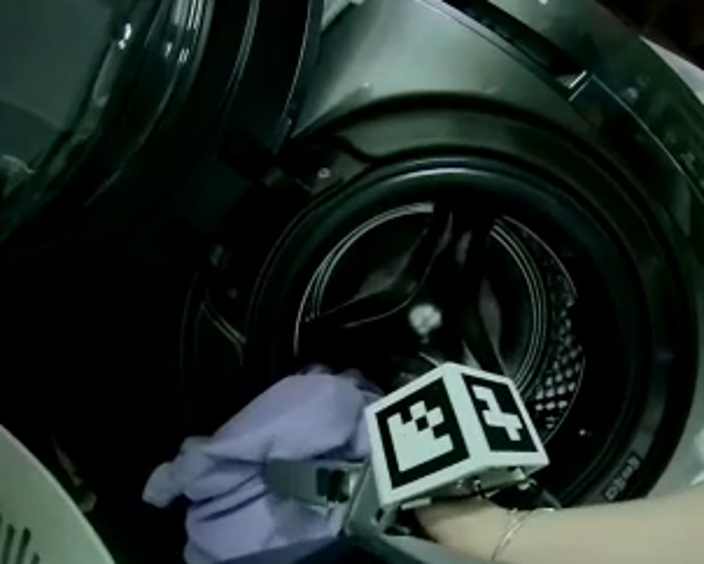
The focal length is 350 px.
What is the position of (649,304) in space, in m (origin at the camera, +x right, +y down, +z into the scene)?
(0.262, 0.007, 0.260)

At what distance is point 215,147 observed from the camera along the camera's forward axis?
9.37 inches

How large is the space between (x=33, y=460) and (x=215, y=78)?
0.835 feet

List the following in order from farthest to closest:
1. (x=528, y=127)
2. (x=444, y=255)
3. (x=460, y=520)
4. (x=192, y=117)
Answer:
(x=444, y=255)
(x=528, y=127)
(x=192, y=117)
(x=460, y=520)

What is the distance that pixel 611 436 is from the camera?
0.272 m

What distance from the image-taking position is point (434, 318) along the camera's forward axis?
2.425 ft

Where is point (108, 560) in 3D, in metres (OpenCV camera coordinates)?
(-0.134, 0.142, 0.127)

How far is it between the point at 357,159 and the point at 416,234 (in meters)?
0.451

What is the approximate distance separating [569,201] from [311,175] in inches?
8.70

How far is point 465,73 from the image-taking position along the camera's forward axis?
28.0 centimetres

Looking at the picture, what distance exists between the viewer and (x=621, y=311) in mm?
273

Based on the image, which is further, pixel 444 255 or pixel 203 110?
pixel 444 255

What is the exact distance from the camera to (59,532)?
13.6 centimetres

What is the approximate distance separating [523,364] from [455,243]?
285 millimetres

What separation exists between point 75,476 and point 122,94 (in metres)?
0.482

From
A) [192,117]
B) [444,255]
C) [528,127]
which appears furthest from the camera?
[444,255]

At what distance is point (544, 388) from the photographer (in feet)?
1.998

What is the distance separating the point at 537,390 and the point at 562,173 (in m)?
0.496

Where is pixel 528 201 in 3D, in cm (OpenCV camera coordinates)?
(14.7, -7.2, 28.6)

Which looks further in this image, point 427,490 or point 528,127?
point 528,127

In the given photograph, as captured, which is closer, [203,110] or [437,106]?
[203,110]

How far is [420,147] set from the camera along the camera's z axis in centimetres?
29.8

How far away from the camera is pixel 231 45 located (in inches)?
8.16
